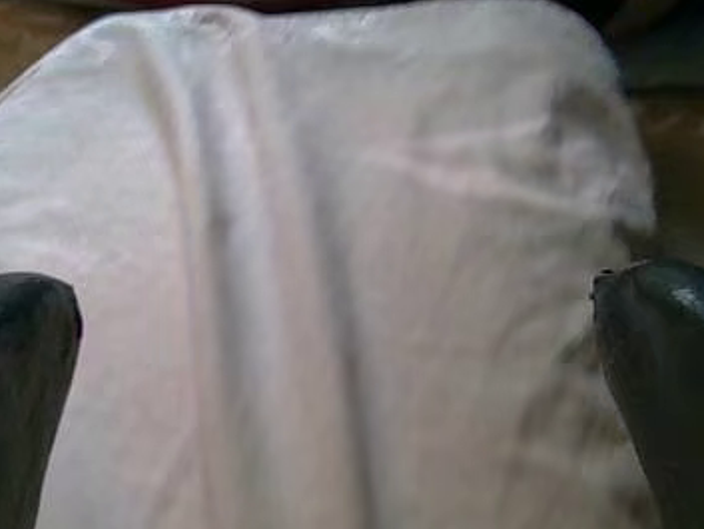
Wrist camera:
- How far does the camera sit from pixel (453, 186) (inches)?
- ~13.1 inches
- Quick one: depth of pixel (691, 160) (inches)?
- ~22.6 inches
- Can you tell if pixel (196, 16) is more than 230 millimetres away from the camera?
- yes
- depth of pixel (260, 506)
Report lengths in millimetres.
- ~213 millimetres
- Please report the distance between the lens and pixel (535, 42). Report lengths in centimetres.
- ~43.3 centimetres
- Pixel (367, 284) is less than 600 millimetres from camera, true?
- yes
